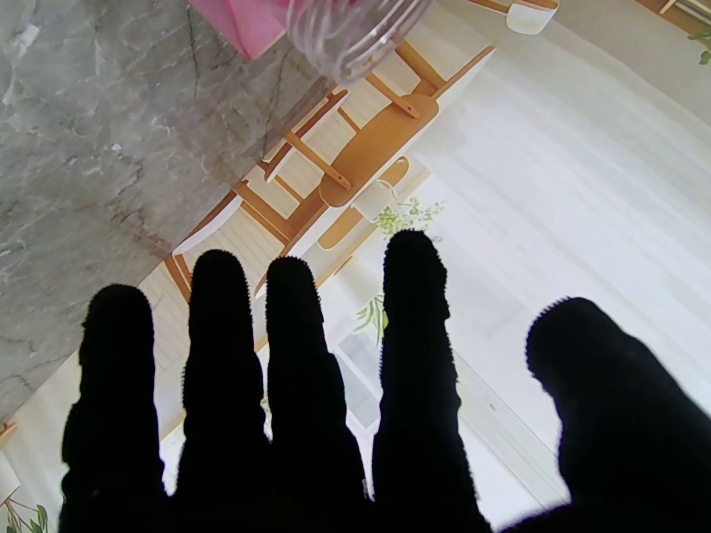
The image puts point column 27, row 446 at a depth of 0.540 m.
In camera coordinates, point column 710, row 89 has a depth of 0.438 m.
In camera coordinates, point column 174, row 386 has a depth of 0.518 m.
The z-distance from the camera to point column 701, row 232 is 0.425 m.
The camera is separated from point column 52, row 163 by 0.241 m.
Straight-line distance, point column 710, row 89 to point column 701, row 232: 0.153 m.
